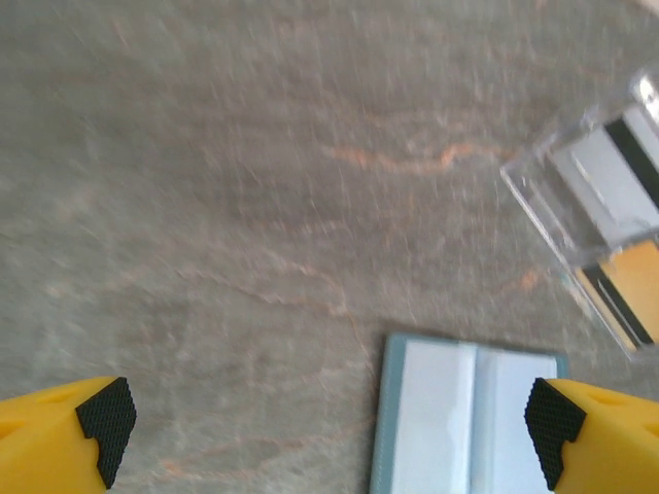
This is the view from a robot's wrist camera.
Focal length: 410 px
The distance between the lens and the point at x=163, y=285 is twenty-two centimetres.
The point at x=478, y=393 sits twenty-six centimetres from the camera.
Seen from the camera, of the point at x=304, y=207 and the point at x=596, y=74 the further one is the point at x=596, y=74.
